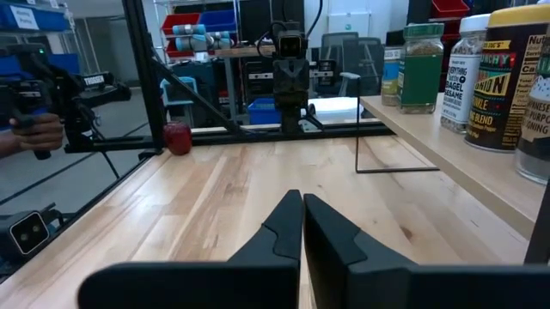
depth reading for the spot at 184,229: 41.1 centimetres.
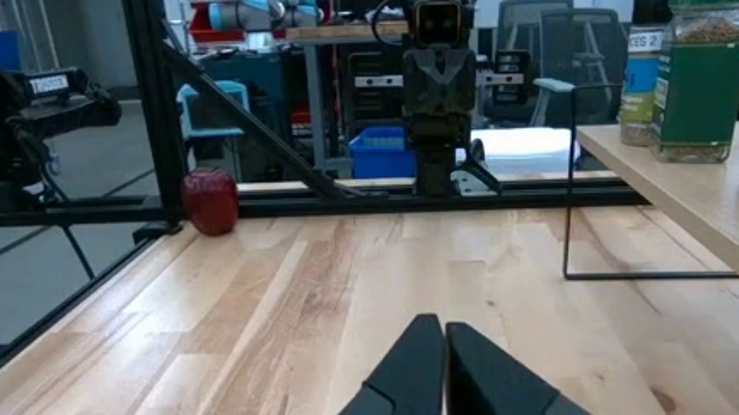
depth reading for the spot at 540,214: 71.9 centimetres.
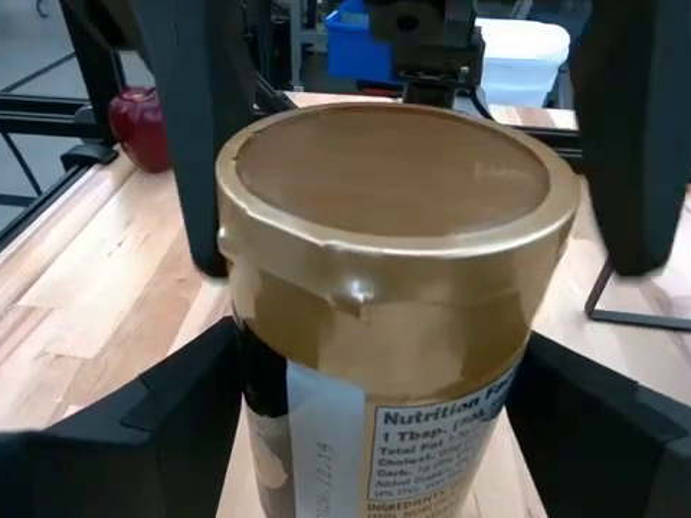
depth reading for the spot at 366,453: 7.6 centimetres.
